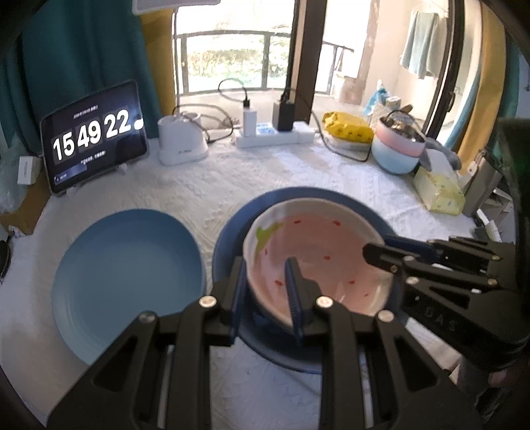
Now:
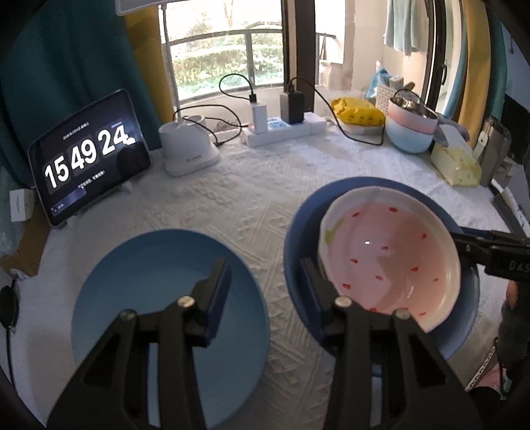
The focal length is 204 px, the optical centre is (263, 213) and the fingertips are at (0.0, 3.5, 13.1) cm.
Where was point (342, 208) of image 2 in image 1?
[280, 213]
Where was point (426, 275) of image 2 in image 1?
[359, 289]
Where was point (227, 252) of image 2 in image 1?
[188, 236]
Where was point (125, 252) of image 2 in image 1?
[109, 223]
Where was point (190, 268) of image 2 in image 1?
[160, 246]
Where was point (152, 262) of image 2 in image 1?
[129, 234]
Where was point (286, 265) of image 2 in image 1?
[216, 255]
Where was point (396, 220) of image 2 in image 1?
[338, 233]
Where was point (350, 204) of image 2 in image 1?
[292, 212]
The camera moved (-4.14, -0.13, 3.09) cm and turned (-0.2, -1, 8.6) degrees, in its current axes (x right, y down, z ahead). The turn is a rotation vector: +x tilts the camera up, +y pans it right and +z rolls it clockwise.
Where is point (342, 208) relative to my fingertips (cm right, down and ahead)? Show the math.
In image 1: (280, 213)
Lens distortion: small
Without the rotation = (280, 213) rotated by (0.2, 1, -8.6) degrees = (283, 209)
Parallax in x = 283 − 342 = -59 px
Pixels from centre = 283 − 263 = 20 px
Depth = (focal length × move right − pixels from centre × move ahead) / parallax = (204 × (-4.14) − 20 × 3.09) / (-59) = (-844.56 − 61.8) / (-59) = -906.36 / (-59) = 15.4 cm
Right of the camera ≈ 6.3 cm
Down from the camera ≈ -0.4 cm
Offset = (right, down, depth) − fingertips = (6.3, -0.4, 15.4) − (0.0, 3.5, 13.1) = (6.3, -3.9, 2.3) cm
Would closing now pinch that exact spot? no
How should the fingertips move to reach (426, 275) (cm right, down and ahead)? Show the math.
In image 1: (359, 289)
Lens distortion: too large to triangulate
Depth ≈ 12.3 cm
Right of the camera ≈ 13.5 cm
Down from the camera ≈ 5.2 cm
Offset = (right, down, depth) − fingertips = (13.5, 5.2, 12.3) − (0.0, 3.5, 13.1) = (13.5, 1.7, -0.8) cm
Would closing now pinch that exact spot? no
